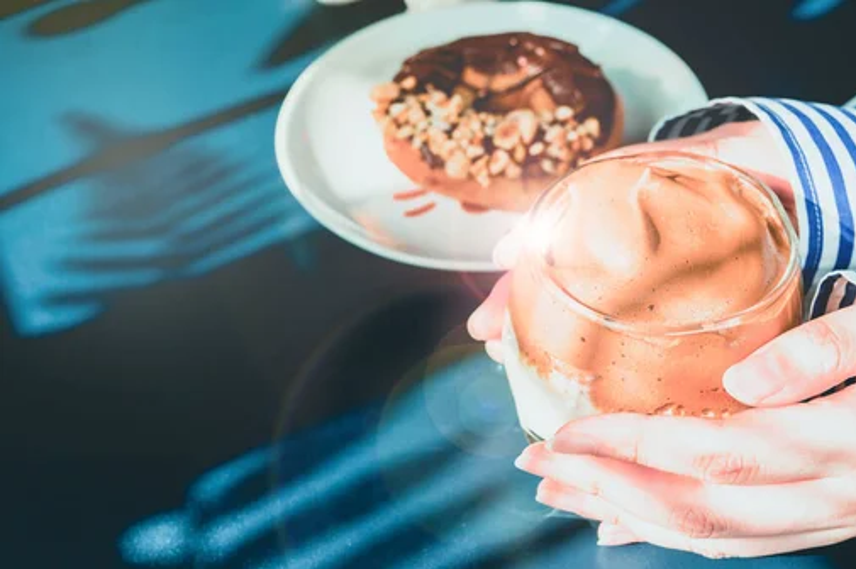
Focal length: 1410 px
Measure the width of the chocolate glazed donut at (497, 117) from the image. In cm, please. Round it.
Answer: approximately 10 centimetres
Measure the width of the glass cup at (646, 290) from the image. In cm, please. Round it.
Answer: approximately 9 centimetres
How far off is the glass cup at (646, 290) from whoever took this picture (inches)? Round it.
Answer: approximately 15 inches
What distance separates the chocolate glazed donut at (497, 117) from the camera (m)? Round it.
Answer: approximately 0.57 metres
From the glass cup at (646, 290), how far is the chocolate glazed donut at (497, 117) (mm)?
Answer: approximately 216 millimetres
